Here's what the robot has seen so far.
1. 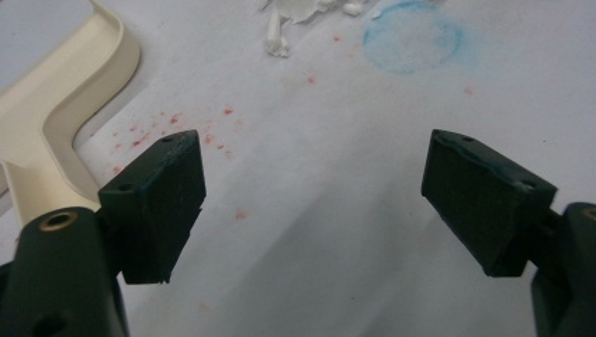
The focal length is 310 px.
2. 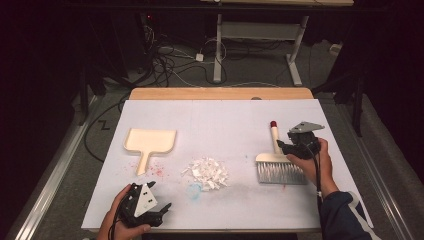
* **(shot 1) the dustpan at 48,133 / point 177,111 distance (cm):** 7
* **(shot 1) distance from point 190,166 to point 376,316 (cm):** 8
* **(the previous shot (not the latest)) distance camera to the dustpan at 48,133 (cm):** 16
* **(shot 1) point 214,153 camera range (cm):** 15
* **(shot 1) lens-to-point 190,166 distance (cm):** 10
